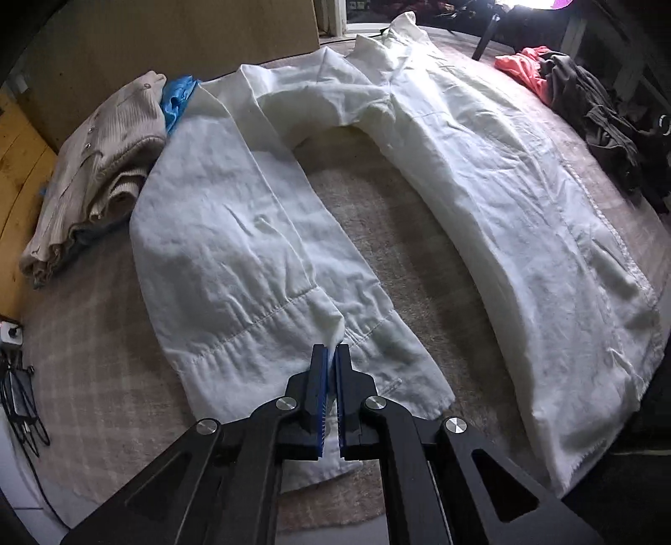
Operator: What's the distance from my viewpoint to pixel [200, 336]?
Robot: It's 13.4 centimeters away.
Operator: What's the distance from my viewpoint to pixel [385, 128]?
Robot: It's 18.9 centimeters away.
Operator: What's the distance from my viewpoint to pixel [240, 115]?
Robot: It's 19.2 centimeters away.
Operator: What's the distance from my viewpoint to pixel [203, 114]?
Robot: It's 19.1 centimeters away.
Operator: What's the distance from my viewpoint to pixel [389, 236]?
Robot: It's 17.5 centimeters away.
